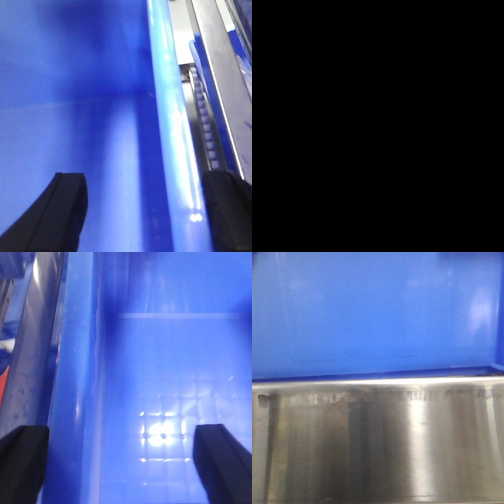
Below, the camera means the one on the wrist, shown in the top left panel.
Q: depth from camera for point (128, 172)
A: About 0.311 m
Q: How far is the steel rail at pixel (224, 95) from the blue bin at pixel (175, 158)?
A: About 0.227 m
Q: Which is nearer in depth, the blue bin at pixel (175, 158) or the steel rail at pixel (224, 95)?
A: The blue bin
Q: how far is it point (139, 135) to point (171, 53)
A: About 0.167 m
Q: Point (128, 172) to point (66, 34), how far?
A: About 0.167 m
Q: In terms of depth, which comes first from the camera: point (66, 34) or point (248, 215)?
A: Point (248, 215)
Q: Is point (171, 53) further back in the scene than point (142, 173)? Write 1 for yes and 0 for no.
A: 0
